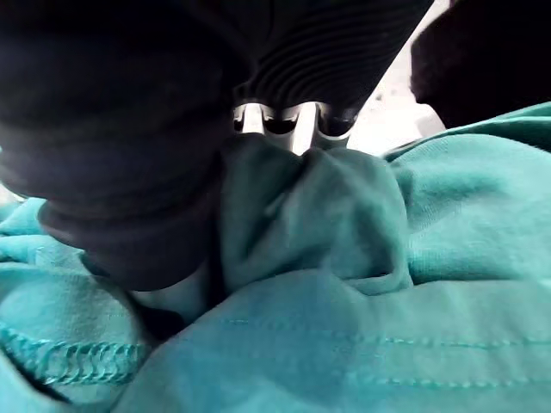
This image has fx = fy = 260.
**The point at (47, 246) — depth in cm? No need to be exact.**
Approx. 7 centimetres.

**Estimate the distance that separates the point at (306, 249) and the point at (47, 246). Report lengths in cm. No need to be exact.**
Approx. 7 centimetres.

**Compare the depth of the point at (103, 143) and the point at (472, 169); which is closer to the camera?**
The point at (103, 143).

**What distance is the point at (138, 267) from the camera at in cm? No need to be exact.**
Approx. 6 centimetres.

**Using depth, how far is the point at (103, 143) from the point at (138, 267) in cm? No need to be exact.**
Approx. 3 centimetres.

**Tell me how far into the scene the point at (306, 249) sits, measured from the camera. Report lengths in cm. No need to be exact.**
Approx. 7 centimetres.

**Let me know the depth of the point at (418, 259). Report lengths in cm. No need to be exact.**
Approx. 7 centimetres.

